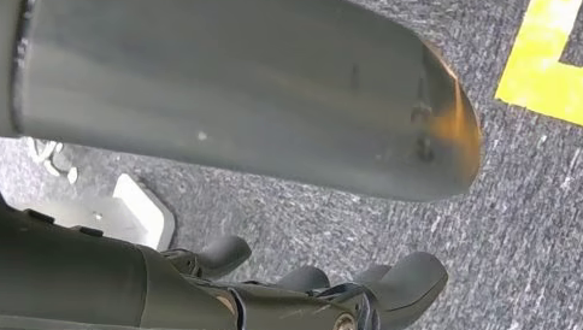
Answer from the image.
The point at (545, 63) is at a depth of 55.2 cm.
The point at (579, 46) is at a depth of 52.6 cm.
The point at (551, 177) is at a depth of 53.2 cm.
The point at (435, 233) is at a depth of 62.2 cm.
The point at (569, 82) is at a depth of 53.0 cm.
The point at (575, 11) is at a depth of 53.4 cm.
